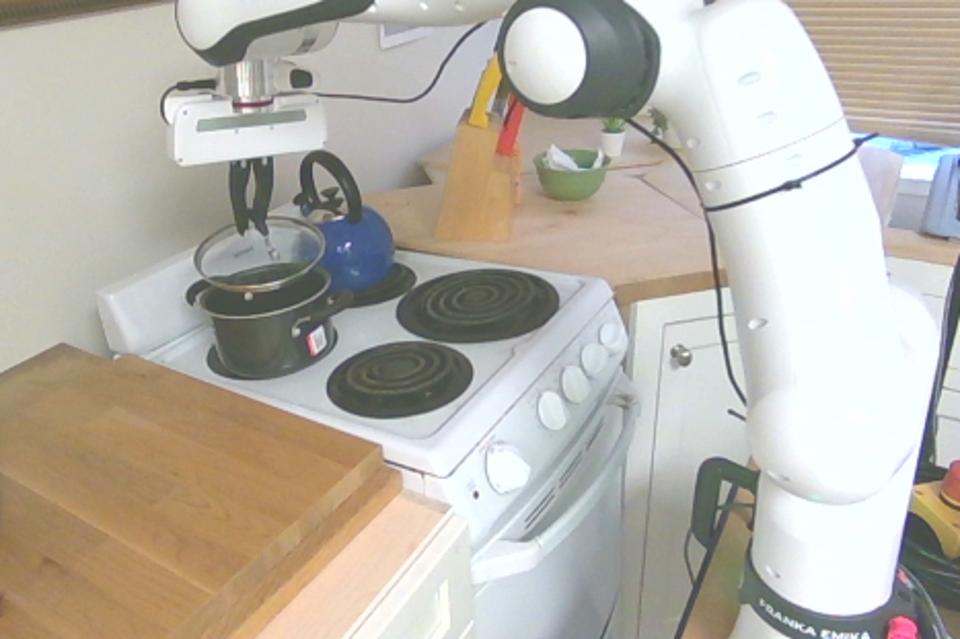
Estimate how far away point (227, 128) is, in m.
0.978
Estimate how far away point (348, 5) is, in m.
0.720
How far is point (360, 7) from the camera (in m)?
0.721
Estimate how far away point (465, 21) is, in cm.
72.8
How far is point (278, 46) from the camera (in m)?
0.858
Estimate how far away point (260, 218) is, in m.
1.045
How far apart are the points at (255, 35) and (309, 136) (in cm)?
25.0
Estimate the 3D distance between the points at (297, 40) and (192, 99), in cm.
16.1
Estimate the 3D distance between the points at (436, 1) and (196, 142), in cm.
38.1
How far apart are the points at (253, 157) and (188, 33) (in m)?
0.217
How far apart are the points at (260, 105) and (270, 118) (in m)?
0.030
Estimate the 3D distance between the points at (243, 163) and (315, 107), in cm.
11.2
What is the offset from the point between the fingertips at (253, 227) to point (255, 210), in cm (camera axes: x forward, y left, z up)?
-1.1, -0.5, 2.0
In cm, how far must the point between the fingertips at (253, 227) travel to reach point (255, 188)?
5.5
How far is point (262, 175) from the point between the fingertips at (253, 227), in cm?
7.0
